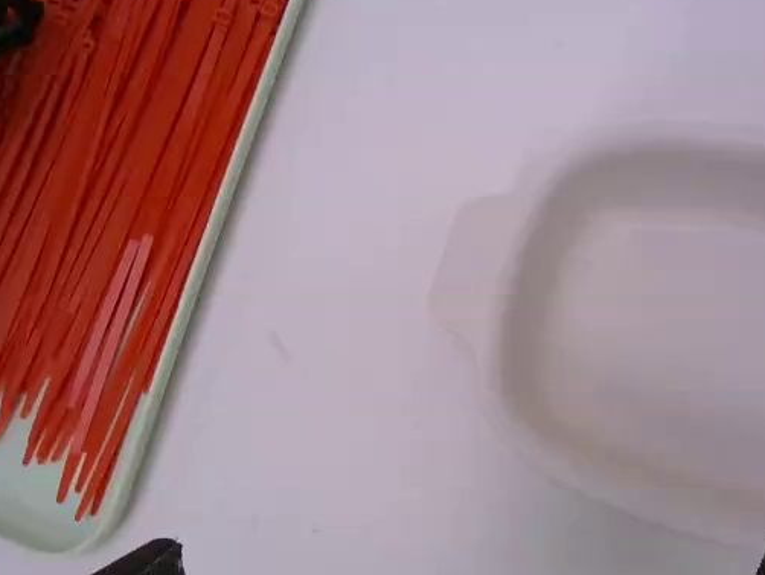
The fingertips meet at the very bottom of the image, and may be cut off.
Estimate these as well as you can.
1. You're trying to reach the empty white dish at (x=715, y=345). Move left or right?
Going by the photo, right.
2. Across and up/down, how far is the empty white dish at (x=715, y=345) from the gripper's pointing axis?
Move the gripper 0.098 m right and 0.033 m down.
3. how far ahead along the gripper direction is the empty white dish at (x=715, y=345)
About 0.152 m along the axis.
